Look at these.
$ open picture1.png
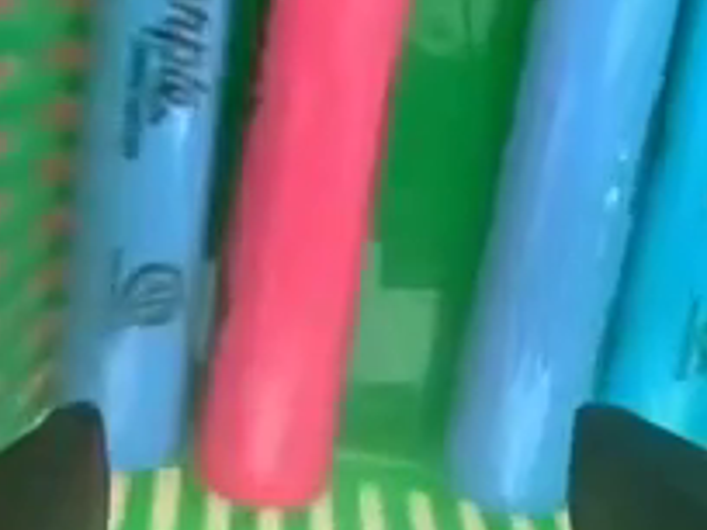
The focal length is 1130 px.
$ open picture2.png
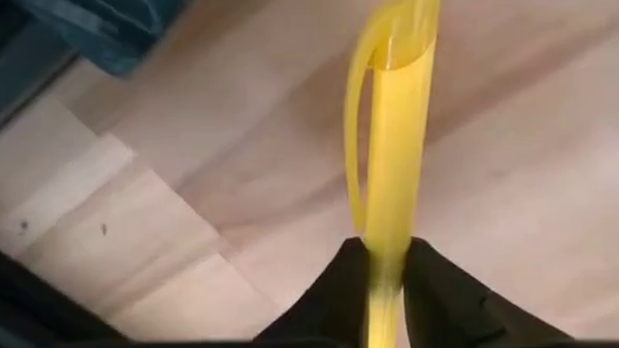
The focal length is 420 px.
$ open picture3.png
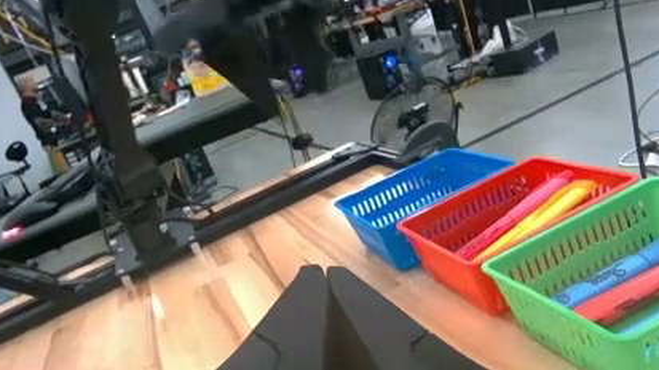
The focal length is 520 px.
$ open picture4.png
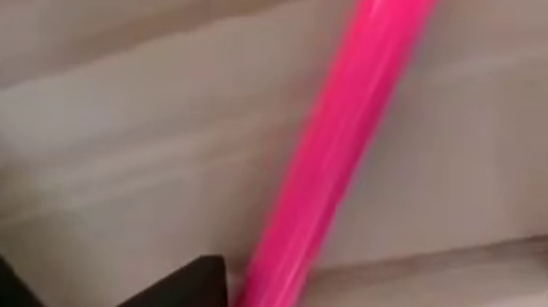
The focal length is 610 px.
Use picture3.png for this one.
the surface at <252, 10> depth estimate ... 0.395 meters
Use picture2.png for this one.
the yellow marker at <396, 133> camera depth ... 0.089 meters
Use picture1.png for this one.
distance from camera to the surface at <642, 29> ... 0.135 meters
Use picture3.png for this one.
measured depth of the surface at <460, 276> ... 0.404 meters
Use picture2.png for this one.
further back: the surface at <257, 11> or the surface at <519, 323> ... the surface at <257, 11>
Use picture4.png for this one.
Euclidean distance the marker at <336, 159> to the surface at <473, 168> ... 0.025 meters
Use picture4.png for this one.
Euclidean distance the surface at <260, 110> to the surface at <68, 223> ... 0.042 meters
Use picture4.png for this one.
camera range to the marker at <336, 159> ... 0.092 meters
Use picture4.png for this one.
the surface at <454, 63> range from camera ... 0.090 meters
